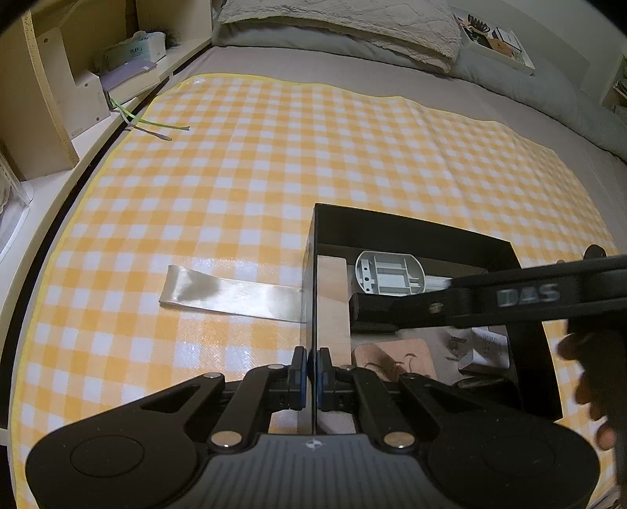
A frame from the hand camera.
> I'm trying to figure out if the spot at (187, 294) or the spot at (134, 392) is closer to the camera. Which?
the spot at (134, 392)
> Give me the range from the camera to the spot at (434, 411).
roughly 68 millimeters
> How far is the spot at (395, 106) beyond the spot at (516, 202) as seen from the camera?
roughly 104 millimeters
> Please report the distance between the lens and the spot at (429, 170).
roughly 392 millimeters
